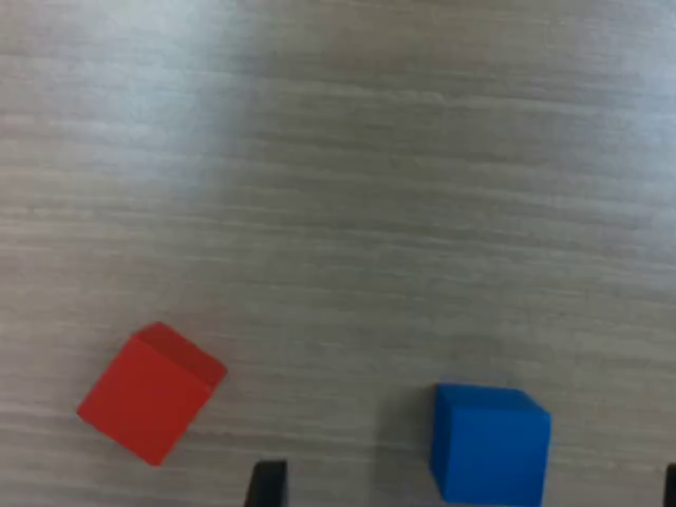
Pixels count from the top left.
Operator: If the camera panned left, would the tiny red cube at pixel x=161, y=379's distance from the centre of the view grow?
Robot: No.
Operator: Which of the tiny red cube at pixel x=161, y=379 or the blue cube at pixel x=491, y=430 would come nearer the other if slid leftward in the camera's view?
Robot: The blue cube.
Operator: Suppose the picture is shown in a mirror. Does the blue cube at pixel x=491, y=430 then appear on the left?
Robot: Yes.
